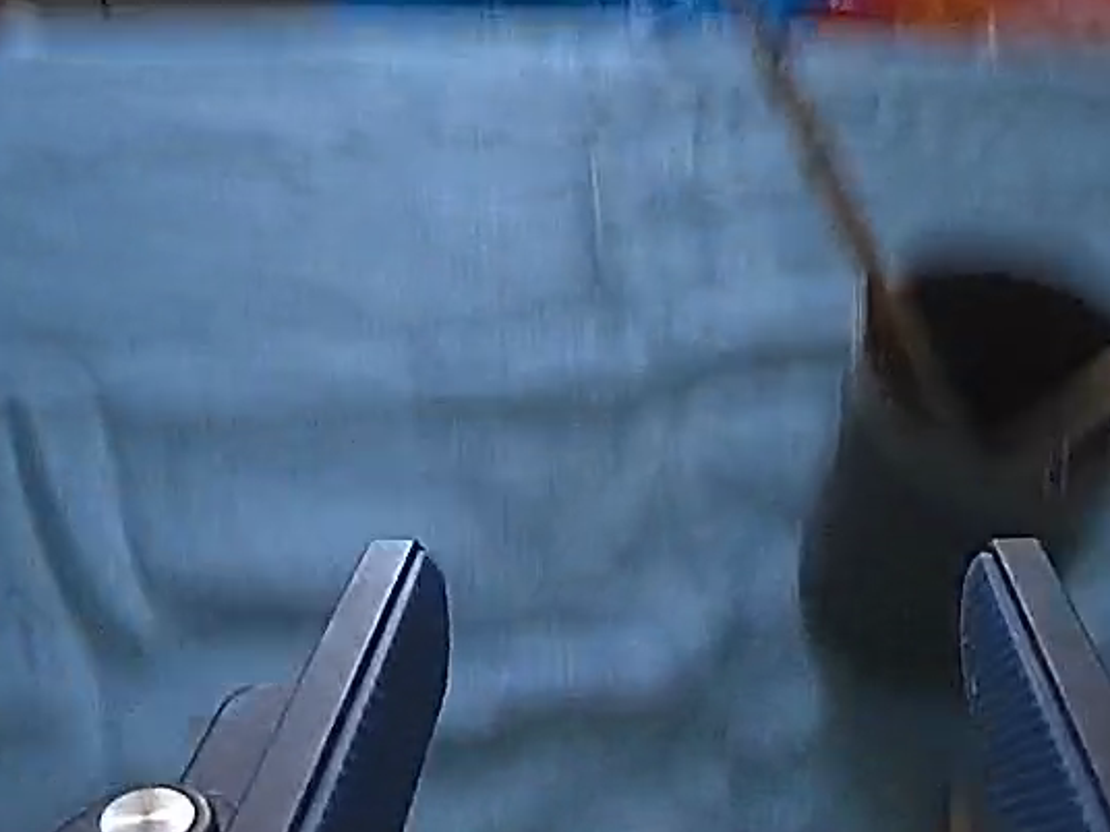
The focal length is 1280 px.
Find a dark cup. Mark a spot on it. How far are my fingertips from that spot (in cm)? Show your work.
Where the fingertips would meet: at (706, 570), depth ≈ 13.1 cm
Dark cup: at (908, 501), depth ≈ 30.2 cm
Ahead = object depth − fingertip depth = 30.2 − 13.1 = 17.1 cm
Right of the fingertips ≈ 4.8 cm
Down from the fingertips ≈ 2.9 cm
Total distance = √(ahead² + right² + down²) = √(17.1² + 4.8² + 2.9²) = 18.0 cm
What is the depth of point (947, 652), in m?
0.33
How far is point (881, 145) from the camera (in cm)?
54.8
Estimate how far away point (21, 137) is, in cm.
47.7
